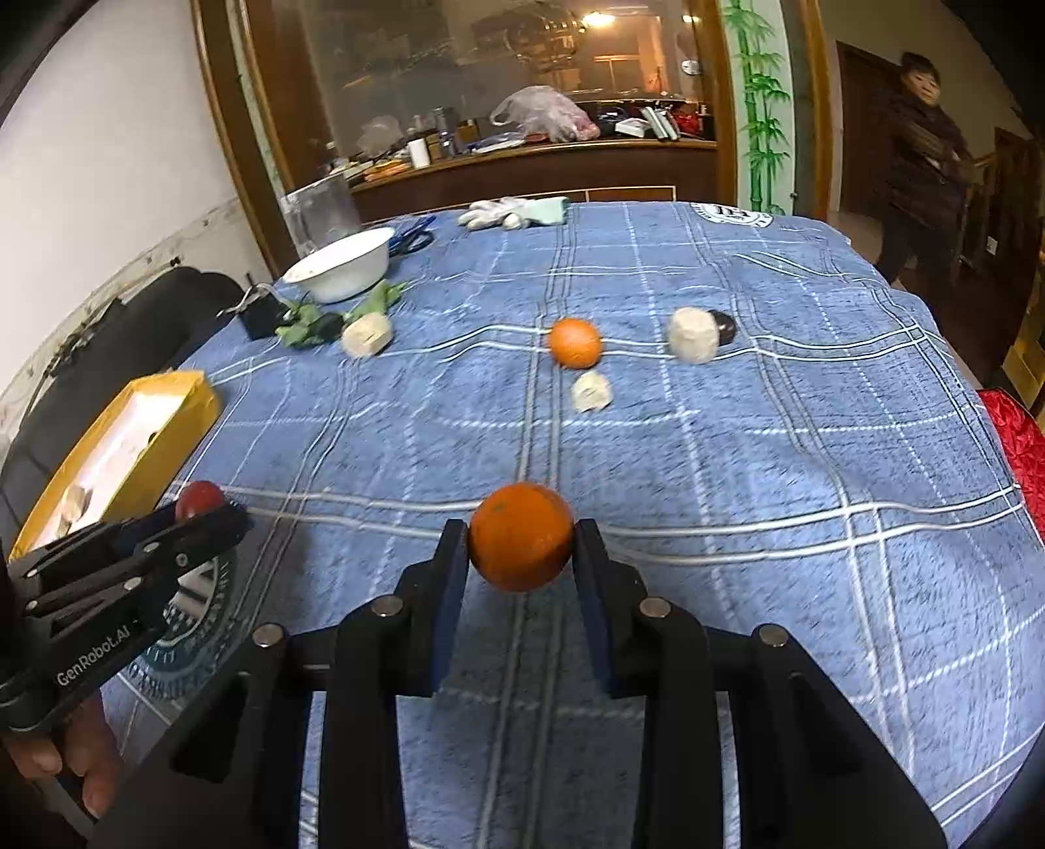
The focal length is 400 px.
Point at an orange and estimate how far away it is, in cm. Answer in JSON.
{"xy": [520, 535], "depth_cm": 10.8}
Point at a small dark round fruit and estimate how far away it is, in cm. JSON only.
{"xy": [201, 496], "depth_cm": 13.1}
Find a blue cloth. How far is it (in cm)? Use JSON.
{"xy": [821, 482], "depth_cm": 15.3}
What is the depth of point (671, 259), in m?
0.366
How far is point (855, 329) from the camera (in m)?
0.232
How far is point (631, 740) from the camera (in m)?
0.105
